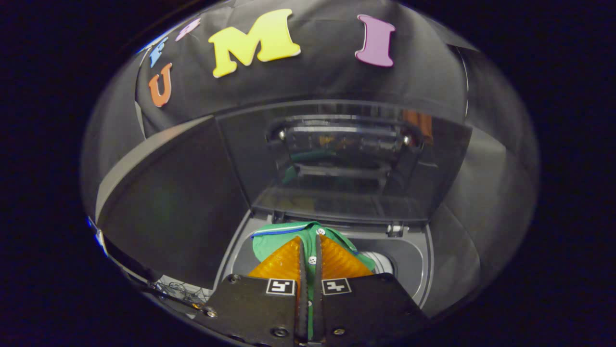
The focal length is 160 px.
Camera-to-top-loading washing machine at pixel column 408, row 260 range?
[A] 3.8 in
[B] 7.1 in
B
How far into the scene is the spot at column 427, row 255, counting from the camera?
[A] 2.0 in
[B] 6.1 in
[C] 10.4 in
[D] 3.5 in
B
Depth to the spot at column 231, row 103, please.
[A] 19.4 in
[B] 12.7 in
A
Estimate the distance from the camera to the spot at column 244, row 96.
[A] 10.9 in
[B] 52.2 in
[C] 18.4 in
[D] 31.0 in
C
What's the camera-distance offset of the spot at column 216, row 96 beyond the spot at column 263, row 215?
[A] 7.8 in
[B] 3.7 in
A
